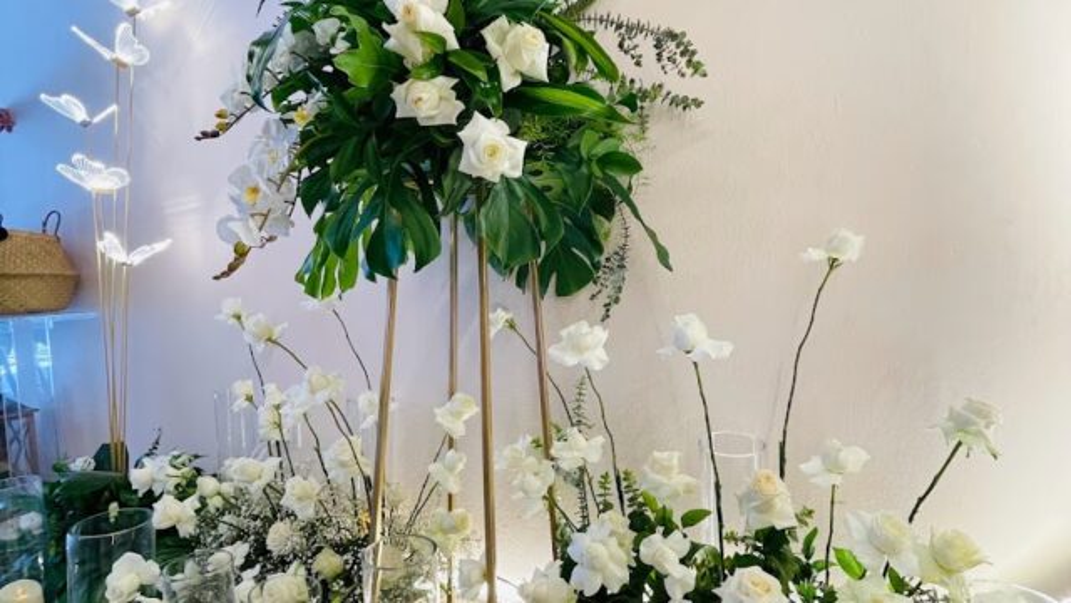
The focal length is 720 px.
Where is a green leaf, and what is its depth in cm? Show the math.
Pixel: (564, 103)
Opposite edges: (509, 94), (630, 121)
Size in the image = sqrt((630 - 509)^2 + (121 - 94)^2) = 124 px
Real size: about 15.7 cm
Distance = focal length * real size / size in the image = 720 * 15.7 / 124 = 91.2 cm
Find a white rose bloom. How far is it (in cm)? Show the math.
Pixel: (695, 340)
Opposite edges: (673, 330), (730, 354)
Size in the image = sqrt((730 - 673)^2 + (354 - 330)^2) = 62 px
Real size: about 8.0 cm
Distance = focal length * real size / size in the image = 720 * 8.0 / 62 = 92.9 cm
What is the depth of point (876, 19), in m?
1.150
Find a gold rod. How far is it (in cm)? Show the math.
Pixel: (543, 392)
Opposite edges: (532, 262), (556, 556)
Size in the image = sqrt((556 - 532)^2 + (556 - 262)^2) = 295 px
Real size: about 47.4 cm
Distance = focal length * real size / size in the image = 720 * 47.4 / 295 = 115.7 cm
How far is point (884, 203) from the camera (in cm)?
115.6
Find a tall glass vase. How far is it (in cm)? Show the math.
Pixel: (732, 474)
Opposite edges: (713, 541), (740, 432)
Size in the image = sqrt((740 - 713)^2 + (541 - 432)^2) = 112 px
Real size: about 18.6 cm
Distance = focal length * real size / size in the image = 720 * 18.6 / 112 = 119.6 cm
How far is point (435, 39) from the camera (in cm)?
83.1
